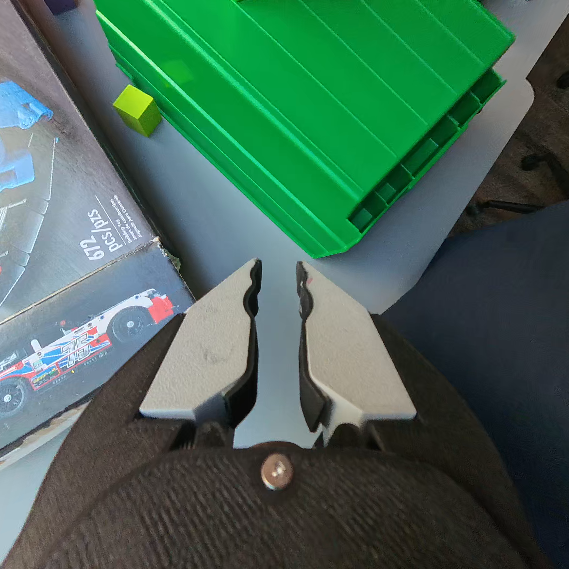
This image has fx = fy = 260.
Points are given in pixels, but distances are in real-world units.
Q1. Judging from the image, how far is the spot at (493, 476) from the spot at (320, 111)?
A1. roughly 7.6 inches

Q2. Is the gap between the camera and the spot at (197, 559) smaller than 2.7 inches?
A2. yes

Q3. By what amount is the spot at (392, 105) deeper than the spot at (493, 476)?
A3. roughly 5.0 inches

